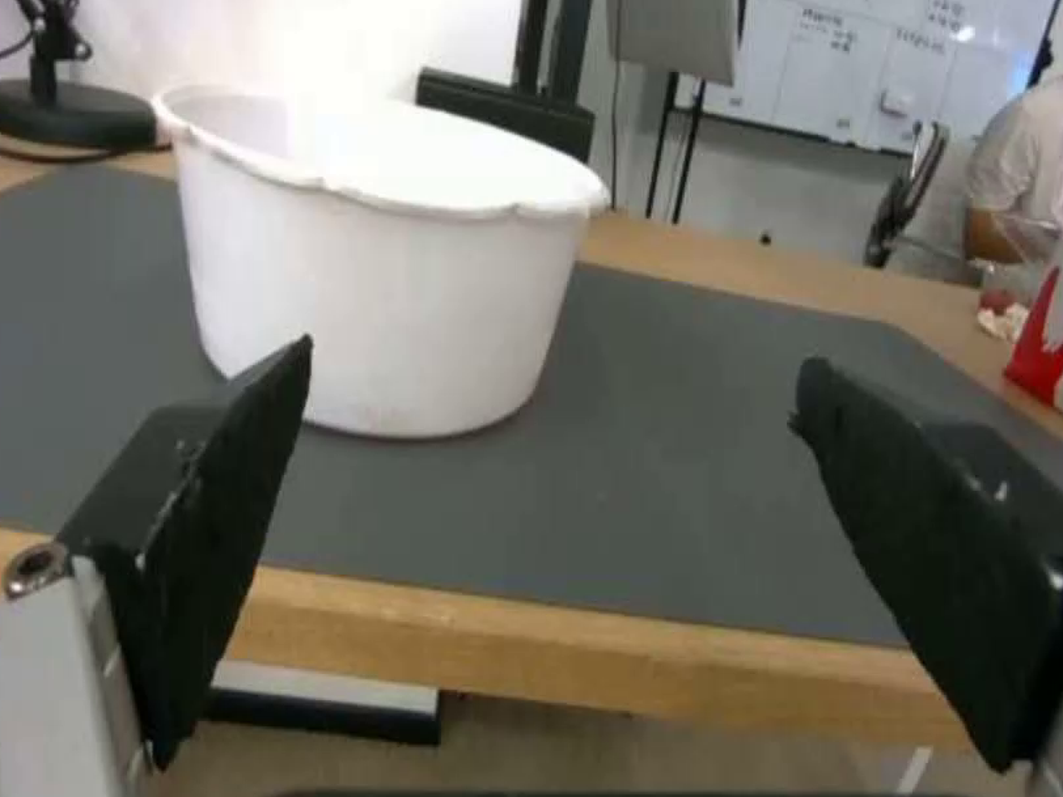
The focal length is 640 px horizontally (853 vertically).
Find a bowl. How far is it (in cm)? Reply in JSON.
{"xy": [380, 270], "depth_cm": 26.9}
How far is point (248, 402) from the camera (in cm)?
10.4
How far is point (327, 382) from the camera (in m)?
0.294
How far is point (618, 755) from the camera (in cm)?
128.0
